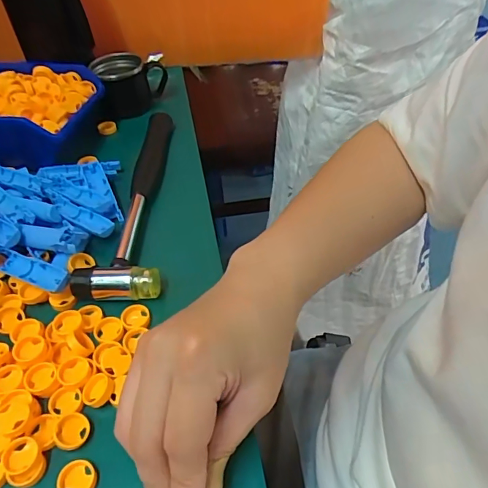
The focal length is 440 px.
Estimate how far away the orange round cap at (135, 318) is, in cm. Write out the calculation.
Edge pixels: (120, 317), (150, 317)
Real span: about 2.1 cm
Span in the image = 150 - 120 = 30 px
Depth = focal length * real span / span in the image = 440 * 2.1 / 30 = 30.8 cm
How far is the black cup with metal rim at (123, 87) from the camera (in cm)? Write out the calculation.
Edge pixels: (90, 70), (166, 70)
Real span: about 8.8 cm
Span in the image = 166 - 90 = 76 px
Depth = focal length * real span / span in the image = 440 * 8.8 / 76 = 50.9 cm
